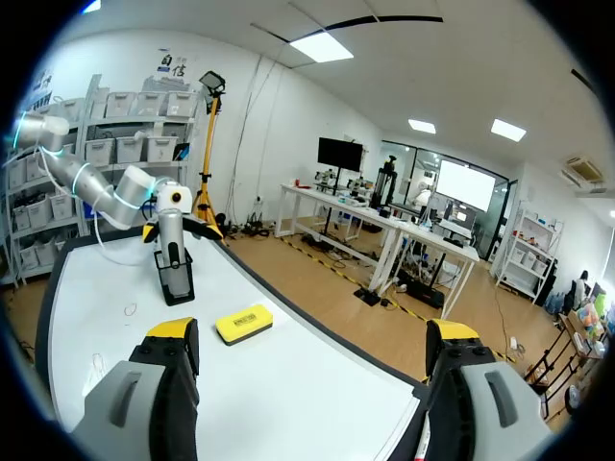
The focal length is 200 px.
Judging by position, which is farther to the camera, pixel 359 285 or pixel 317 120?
pixel 317 120

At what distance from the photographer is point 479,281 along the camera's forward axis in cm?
257.3

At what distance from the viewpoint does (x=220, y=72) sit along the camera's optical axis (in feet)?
5.602

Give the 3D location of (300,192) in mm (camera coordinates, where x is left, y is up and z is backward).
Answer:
(142, 495, -2328)

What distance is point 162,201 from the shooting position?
1.161 feet

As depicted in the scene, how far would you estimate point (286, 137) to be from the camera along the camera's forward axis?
295.7cm

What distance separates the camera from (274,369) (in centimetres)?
27.6

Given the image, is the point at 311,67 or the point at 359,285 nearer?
the point at 359,285

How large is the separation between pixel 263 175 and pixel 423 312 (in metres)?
2.775

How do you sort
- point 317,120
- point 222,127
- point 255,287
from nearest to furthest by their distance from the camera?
point 255,287
point 222,127
point 317,120

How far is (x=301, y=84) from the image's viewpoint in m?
2.687

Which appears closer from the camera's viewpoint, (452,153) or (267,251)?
(267,251)

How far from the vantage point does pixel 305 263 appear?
227.7 centimetres

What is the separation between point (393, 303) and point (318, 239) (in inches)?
58.30

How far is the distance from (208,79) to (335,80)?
2.358m

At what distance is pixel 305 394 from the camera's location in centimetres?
24.0

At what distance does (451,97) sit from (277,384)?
3.536 metres

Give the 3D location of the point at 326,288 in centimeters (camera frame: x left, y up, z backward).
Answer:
(-13.2, -51.3, -189.3)

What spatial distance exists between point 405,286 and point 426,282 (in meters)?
0.486

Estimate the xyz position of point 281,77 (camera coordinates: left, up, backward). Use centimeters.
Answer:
(47.6, 239.1, -236.4)

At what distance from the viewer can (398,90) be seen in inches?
96.78

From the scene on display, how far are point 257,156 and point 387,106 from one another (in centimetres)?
278.5

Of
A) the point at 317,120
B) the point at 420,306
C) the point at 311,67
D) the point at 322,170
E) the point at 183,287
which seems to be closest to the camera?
the point at 183,287
